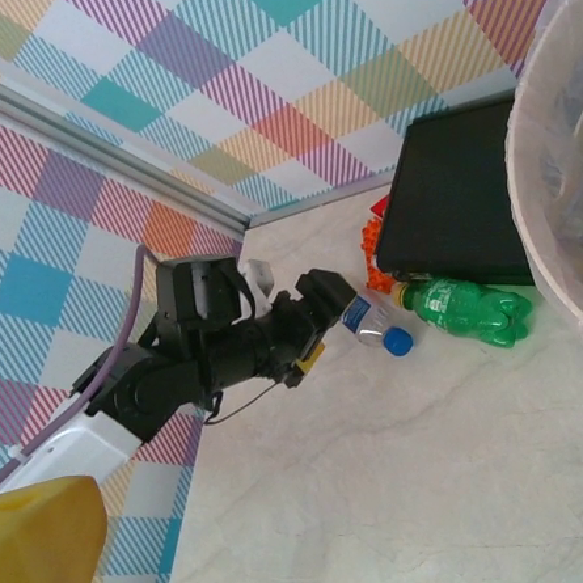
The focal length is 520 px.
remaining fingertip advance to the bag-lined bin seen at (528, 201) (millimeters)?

About 162 mm.

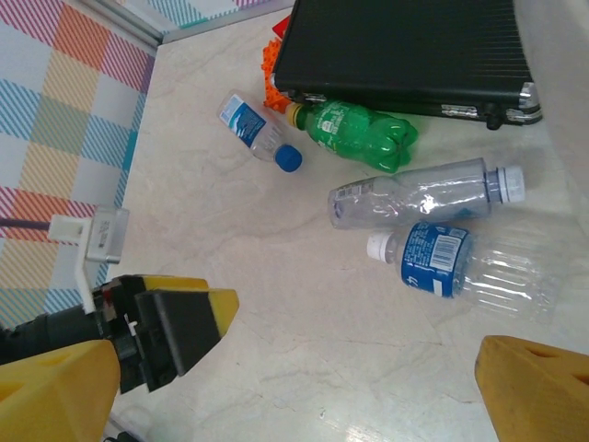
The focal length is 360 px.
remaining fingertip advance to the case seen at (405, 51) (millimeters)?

About 323 mm.

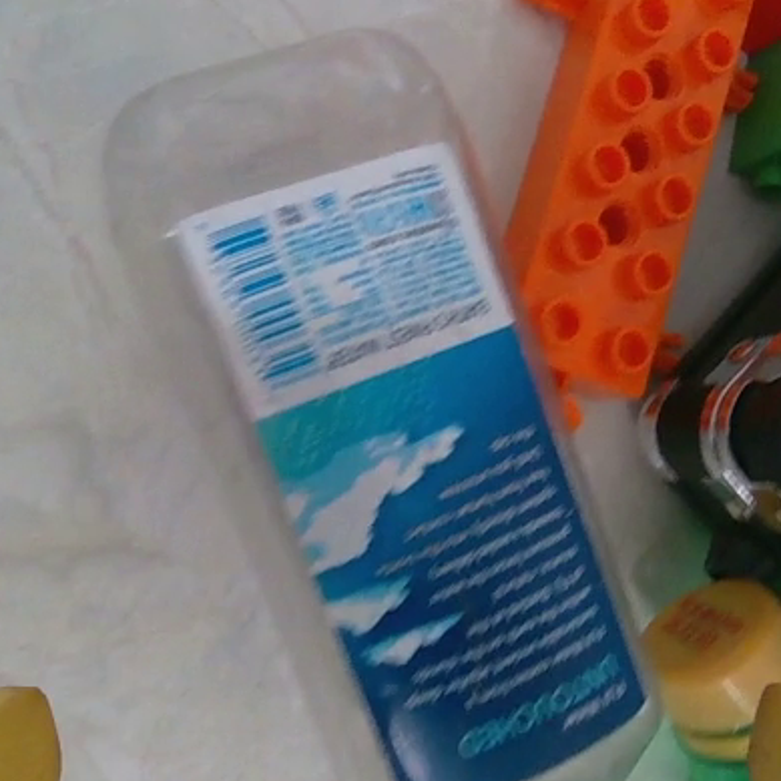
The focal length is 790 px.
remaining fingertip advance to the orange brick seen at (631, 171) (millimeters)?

About 95 mm.

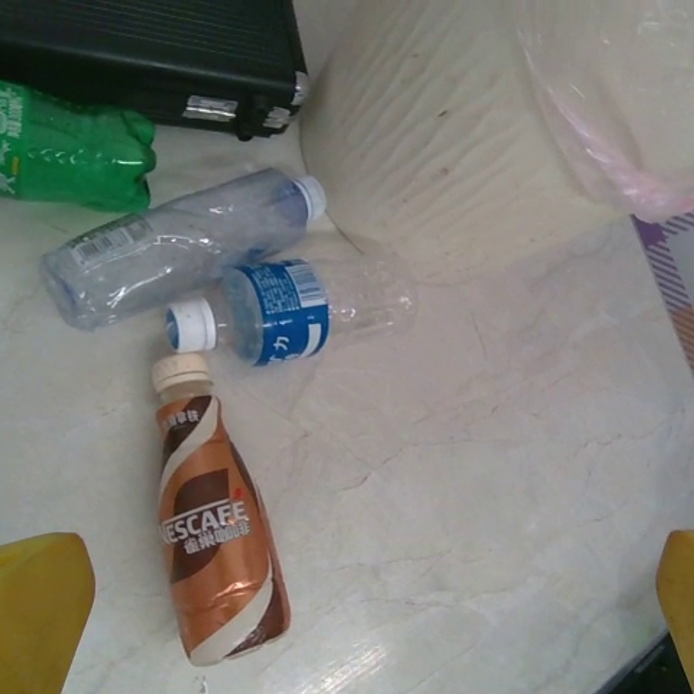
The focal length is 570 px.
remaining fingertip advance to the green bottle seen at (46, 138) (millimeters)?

About 245 mm.

